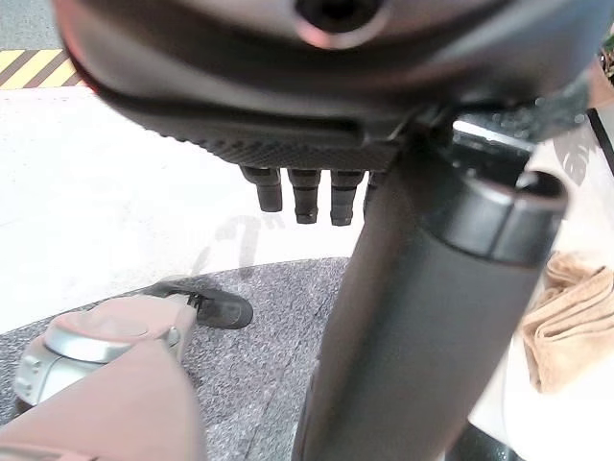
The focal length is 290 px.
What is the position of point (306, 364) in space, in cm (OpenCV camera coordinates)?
(-3.4, 26.4, 63.0)

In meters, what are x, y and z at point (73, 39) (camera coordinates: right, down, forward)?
(-0.039, -0.031, 0.045)

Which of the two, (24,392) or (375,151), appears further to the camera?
(24,392)

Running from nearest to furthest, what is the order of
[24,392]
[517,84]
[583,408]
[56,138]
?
[517,84]
[24,392]
[583,408]
[56,138]

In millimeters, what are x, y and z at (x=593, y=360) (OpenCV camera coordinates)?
(323, 142, 347)

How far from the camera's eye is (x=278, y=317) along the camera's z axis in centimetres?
62.3

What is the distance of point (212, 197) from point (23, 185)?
315mm

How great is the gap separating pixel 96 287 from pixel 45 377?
38.6 cm

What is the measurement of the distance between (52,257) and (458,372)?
67.4 cm

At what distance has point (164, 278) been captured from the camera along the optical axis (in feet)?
1.83

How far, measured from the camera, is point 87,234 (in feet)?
1.74

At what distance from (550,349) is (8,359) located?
78.6 cm

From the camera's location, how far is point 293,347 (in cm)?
62.4

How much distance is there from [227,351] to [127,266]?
24.7cm

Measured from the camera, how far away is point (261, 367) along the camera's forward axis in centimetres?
59.4

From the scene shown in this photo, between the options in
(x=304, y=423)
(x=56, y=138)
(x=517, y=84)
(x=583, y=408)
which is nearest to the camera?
(x=517, y=84)

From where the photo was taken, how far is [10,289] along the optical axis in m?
0.48

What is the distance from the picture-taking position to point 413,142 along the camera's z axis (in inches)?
2.16

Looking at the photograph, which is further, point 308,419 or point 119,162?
point 119,162

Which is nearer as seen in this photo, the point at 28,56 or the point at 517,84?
the point at 517,84

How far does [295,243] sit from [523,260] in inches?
24.55

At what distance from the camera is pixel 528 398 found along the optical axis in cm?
35.2

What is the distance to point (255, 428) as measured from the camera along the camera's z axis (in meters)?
0.57
